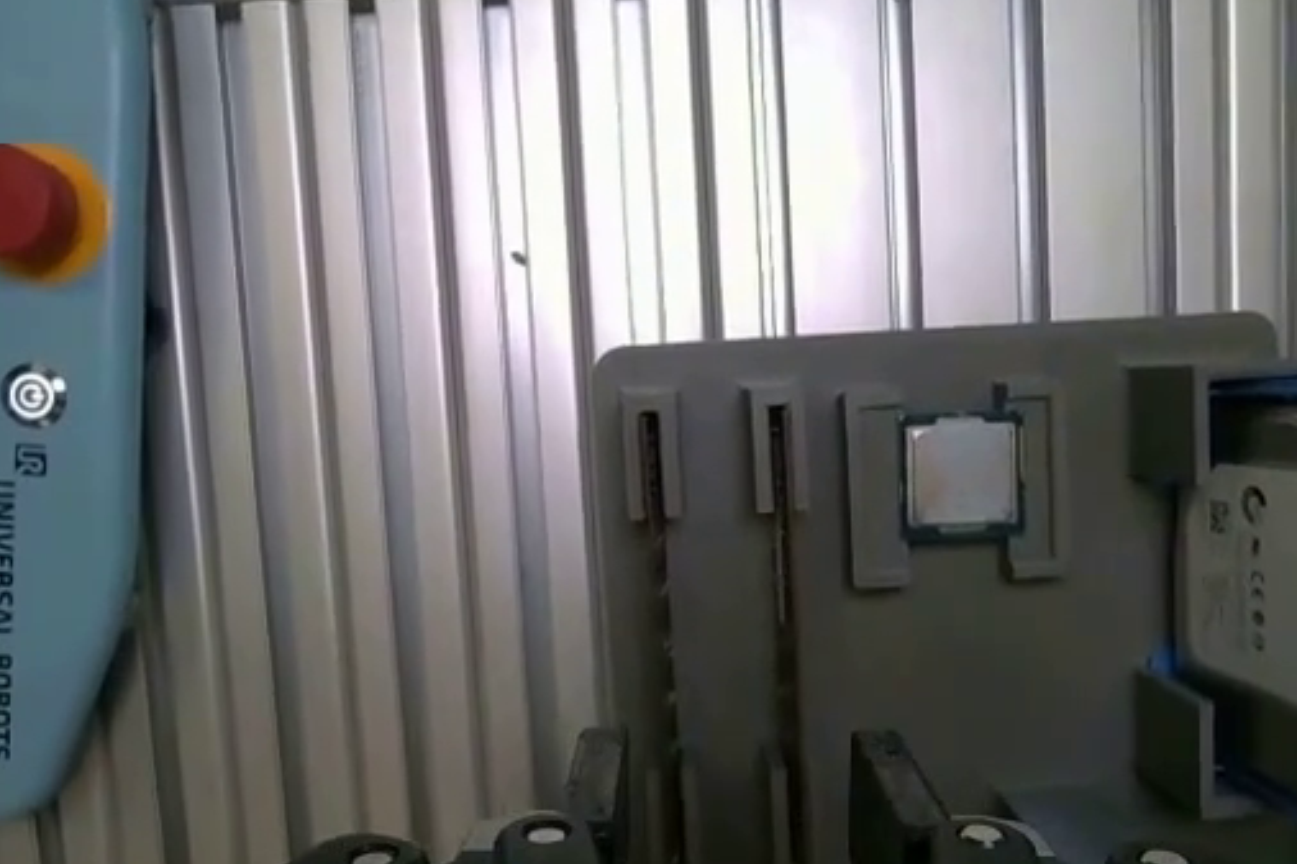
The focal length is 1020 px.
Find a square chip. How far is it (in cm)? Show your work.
Pixel: (967, 475)
Edges: (961, 416), (961, 534)
Size in the image = 534 - 416 = 118 px
Physical size ~ 3.4 cm
Depth = focal length * physical size / size in the image = 1020 * 3.4 / 118 = 29.4 cm
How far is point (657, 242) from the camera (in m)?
0.306
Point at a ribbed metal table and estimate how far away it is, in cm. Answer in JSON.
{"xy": [413, 370], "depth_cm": 30.9}
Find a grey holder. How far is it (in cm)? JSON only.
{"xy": [1052, 370], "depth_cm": 30.2}
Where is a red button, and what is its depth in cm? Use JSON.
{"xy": [14, 203], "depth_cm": 25.2}
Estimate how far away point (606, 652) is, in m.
0.313
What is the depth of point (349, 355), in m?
0.308
